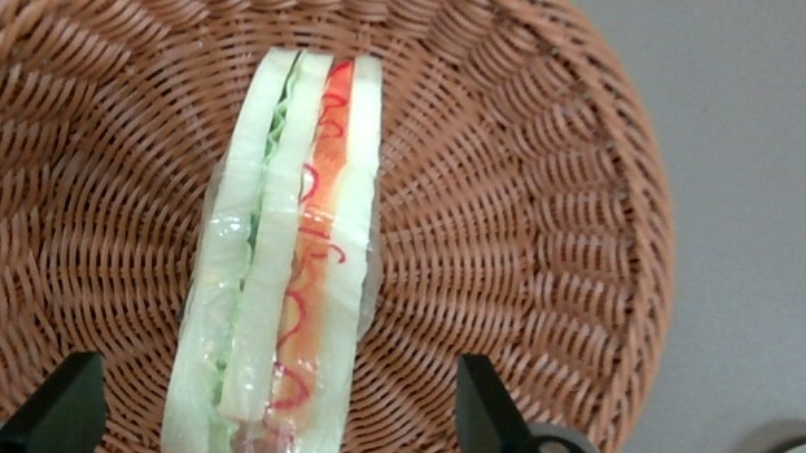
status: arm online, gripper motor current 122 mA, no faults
How far vertically does the basket at (47, 181) sit from the gripper's forward line, in the gripper's own frame? Answer in a sentence.
Seen from the wrist camera, the basket at (47, 181) sits off the gripper axis vertically, at 33 millimeters up.
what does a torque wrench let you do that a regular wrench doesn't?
it lets you tighten a bolt to a specific torque so it's not too loose or too tight.
The basket at (47, 181) is to the right of the end effector, true?
No.
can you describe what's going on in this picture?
a sandwich in clear plastic wrap is lying in a round brown woven basket, with green and orange-red filling showing between the pale bread. the basket sits on a plain grey surface. two dark gripper fingers poke in at the bottom of the view.
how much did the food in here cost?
i can't tell the price from a photo.
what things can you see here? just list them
a wrapped sandwich, a woven basket, gripper fingers, a grey surface
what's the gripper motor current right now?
122 mA
